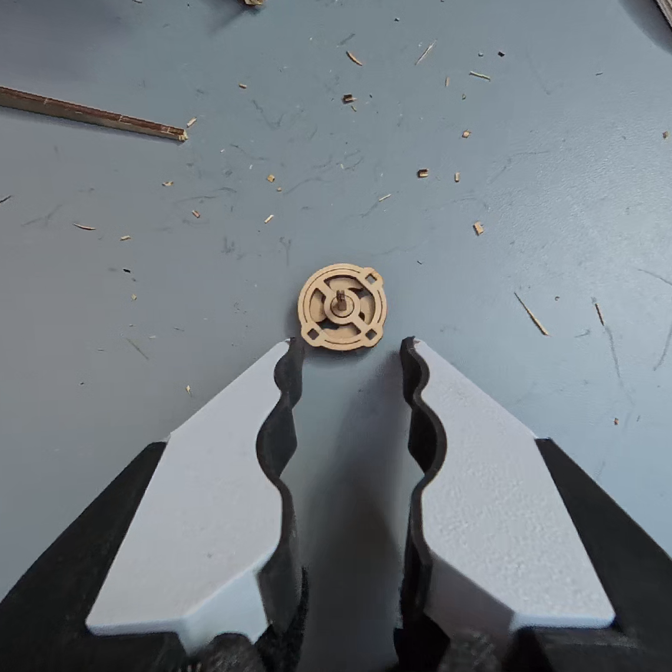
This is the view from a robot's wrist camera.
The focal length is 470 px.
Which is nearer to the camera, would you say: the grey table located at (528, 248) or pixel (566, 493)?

pixel (566, 493)

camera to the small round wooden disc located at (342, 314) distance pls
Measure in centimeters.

around 15.6 cm

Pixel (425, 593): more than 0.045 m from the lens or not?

yes

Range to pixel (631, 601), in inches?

around 2.3 in

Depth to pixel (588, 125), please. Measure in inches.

around 7.0 in

